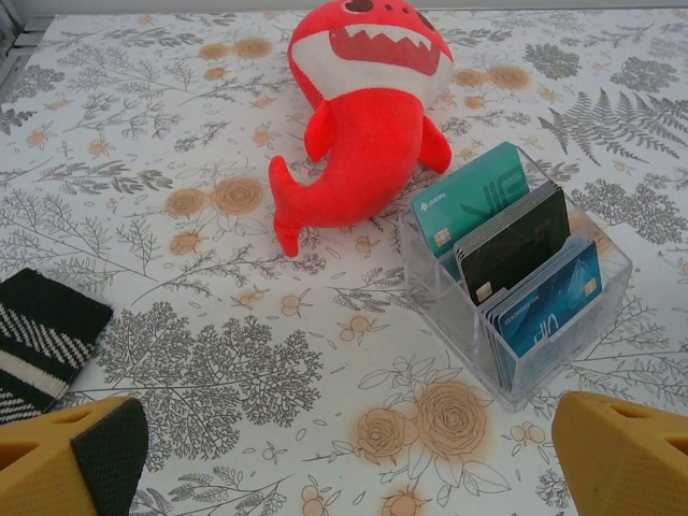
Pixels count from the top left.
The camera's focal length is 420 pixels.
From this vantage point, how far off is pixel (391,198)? Approximately 30.3 centimetres.
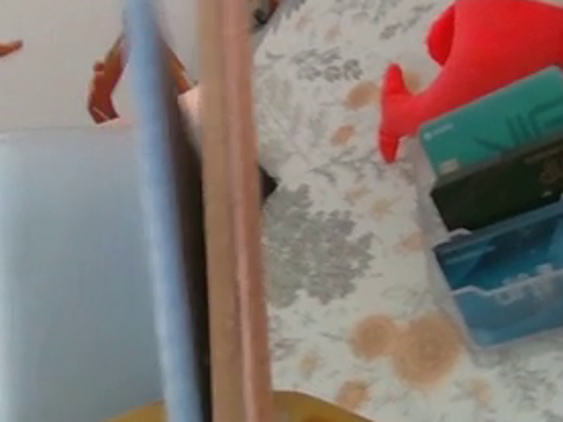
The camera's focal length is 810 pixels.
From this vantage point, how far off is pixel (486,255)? Approximately 42.6 centimetres.
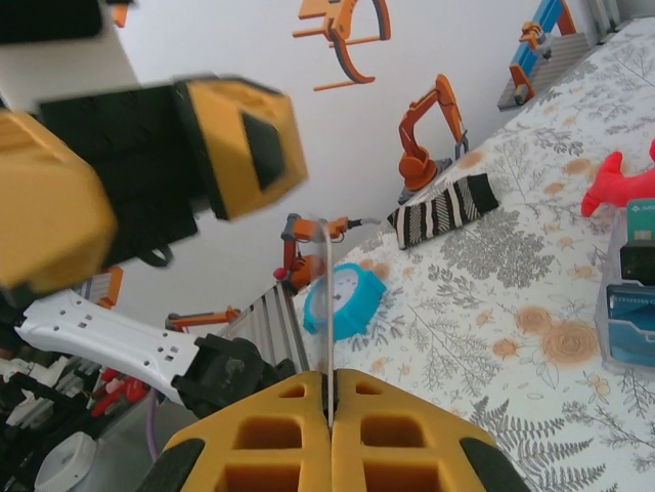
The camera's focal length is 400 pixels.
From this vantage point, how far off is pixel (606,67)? Approximately 58.6 centimetres.
